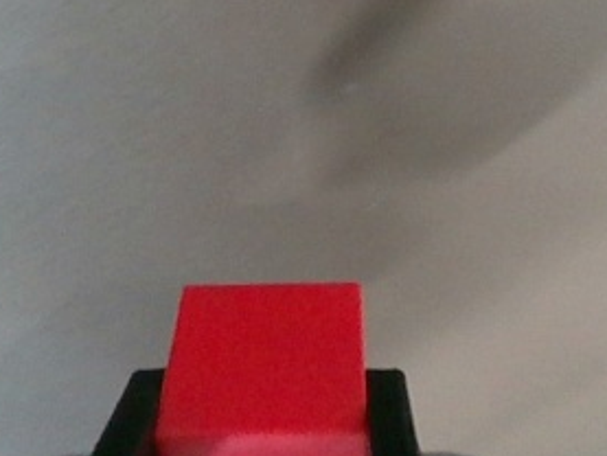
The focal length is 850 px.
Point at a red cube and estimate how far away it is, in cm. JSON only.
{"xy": [261, 424], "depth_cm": 13.8}
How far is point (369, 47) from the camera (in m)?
0.185
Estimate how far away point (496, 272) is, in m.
0.231
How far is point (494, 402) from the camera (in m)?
0.268
